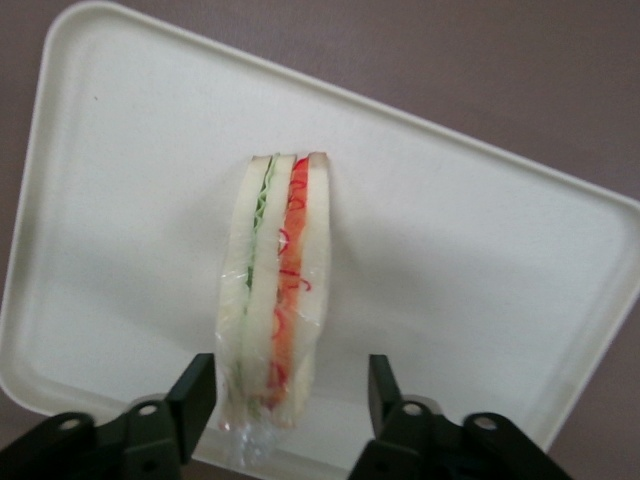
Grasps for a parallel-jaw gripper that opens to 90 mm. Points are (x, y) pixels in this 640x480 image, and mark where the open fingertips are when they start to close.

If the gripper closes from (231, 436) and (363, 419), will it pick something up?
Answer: No

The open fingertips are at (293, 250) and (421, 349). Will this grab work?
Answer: No

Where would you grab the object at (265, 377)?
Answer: [[205, 304], [349, 309]]

